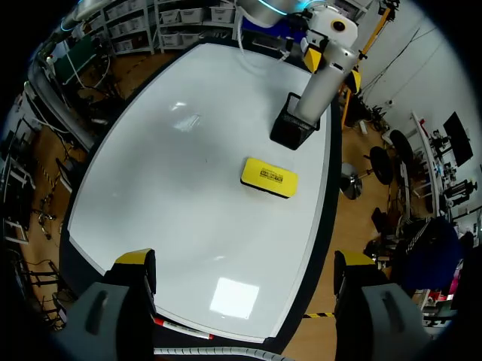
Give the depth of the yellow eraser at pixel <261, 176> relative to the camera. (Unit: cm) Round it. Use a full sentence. The camera sees the yellow eraser at pixel <261, 176> at a depth of 30 centimetres.
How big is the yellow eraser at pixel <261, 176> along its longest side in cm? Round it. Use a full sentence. The longest measurement of the yellow eraser at pixel <261, 176> is around 11 centimetres.
